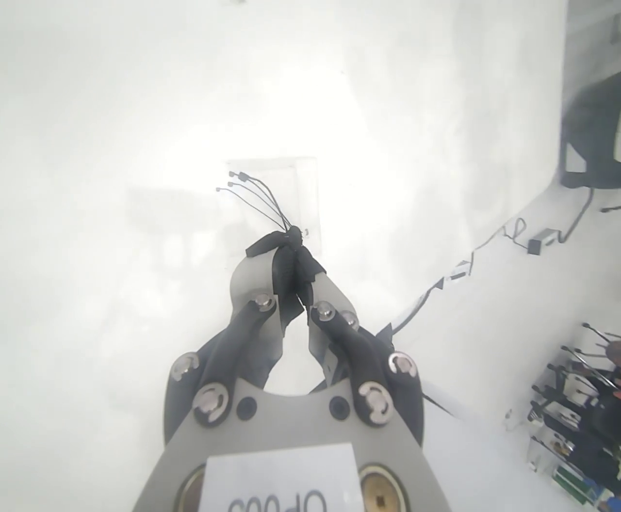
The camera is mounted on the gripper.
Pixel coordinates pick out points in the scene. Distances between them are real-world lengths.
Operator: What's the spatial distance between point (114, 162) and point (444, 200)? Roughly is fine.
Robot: Approximately 40 cm.
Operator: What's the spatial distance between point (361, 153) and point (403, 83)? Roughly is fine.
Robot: Approximately 10 cm.
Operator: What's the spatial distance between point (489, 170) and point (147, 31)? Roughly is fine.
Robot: Approximately 47 cm.
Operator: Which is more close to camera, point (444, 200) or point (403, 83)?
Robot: Point (403, 83).
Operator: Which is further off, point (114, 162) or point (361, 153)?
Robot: Point (361, 153).
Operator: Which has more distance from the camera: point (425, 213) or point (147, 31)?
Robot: Point (425, 213).
